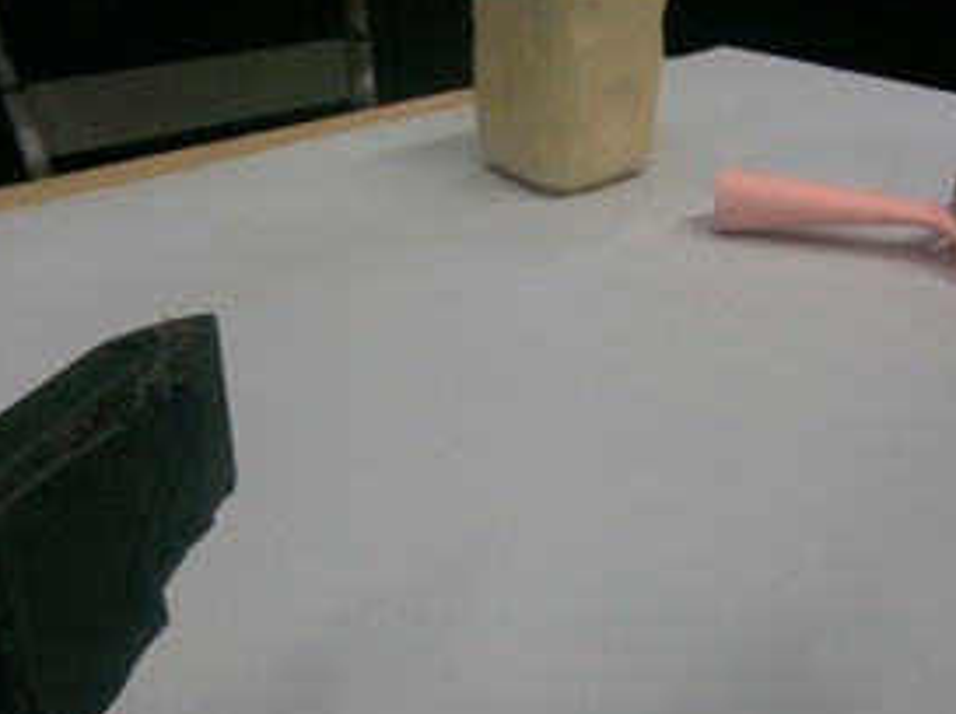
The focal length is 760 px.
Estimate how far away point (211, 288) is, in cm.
31.9
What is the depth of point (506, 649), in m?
0.18
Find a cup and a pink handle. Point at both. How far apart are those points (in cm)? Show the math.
Cup: at (572, 8), depth ≈ 35.7 cm
Pink handle: at (765, 204), depth ≈ 35.6 cm
Offset in the image plane ≈ 12.9 cm
Depth offset = 35.7 - 35.6 = 0.1 cm
Straight-line distance = √(offset in the image plane² + depth offset²) = √(12.9² + 0.1²) = 12.9 cm
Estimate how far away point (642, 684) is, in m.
0.17
